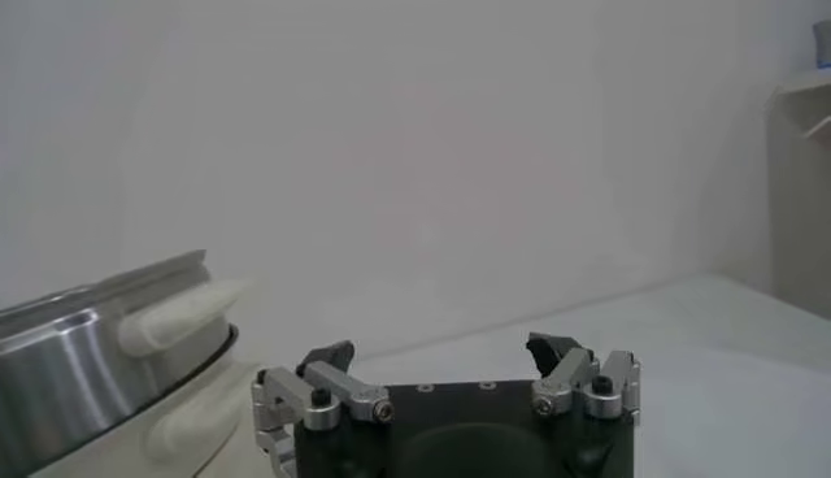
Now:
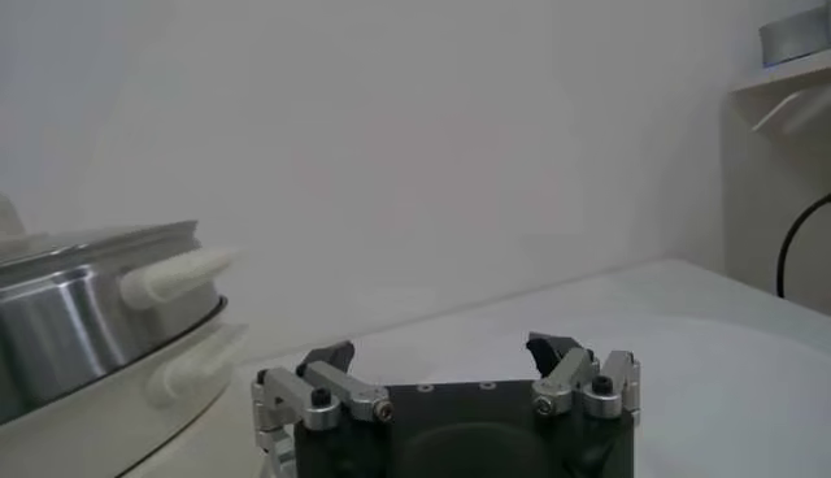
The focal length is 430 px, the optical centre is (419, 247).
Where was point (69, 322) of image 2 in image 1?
[71, 372]
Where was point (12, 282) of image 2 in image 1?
[11, 332]
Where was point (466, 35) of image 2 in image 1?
[489, 45]
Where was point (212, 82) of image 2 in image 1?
[229, 100]
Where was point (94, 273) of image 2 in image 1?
[98, 317]
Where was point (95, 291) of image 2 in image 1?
[98, 337]
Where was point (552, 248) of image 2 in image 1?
[582, 266]
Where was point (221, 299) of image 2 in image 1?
[231, 331]
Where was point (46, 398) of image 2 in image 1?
[51, 454]
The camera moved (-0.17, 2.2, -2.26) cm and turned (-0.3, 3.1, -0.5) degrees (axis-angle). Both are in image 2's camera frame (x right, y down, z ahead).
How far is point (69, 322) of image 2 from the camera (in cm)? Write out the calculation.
In image 1: (71, 372)
Lens distortion: small
With the camera's turn undone = (71, 372) rotated by (0.3, -3.1, 0.5) degrees = (30, 372)
Parallax in y = 372 - 322 = 50 px
Pixels from centre = 372 - 247 = 125 px
Depth = (focal length · move down - pixels from centre · move ahead) / parallax = (430 · 2.2 - 125 · (-2.26)) / 50 = (946 - (-282.5)) / 50 = 1228.5 / 50 = 24.6 cm
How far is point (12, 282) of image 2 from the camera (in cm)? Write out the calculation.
In image 1: (11, 332)
Lens distortion: small
With the camera's turn undone = (11, 332) rotated by (0.3, -3.1, 0.5) degrees = (-36, 330)
Parallax in x = -36 - 12 = -48 px
Pixels from centre = -36 - 419 = -455 px
Depth = (focal length · move right - pixels from centre · move ahead) / parallax = (430 · (-0.17) - (-455) · (-2.26)) / (-48) = (-73.1 - 1028.3) / (-48) = -1101.4 / (-48) = 22.9 cm
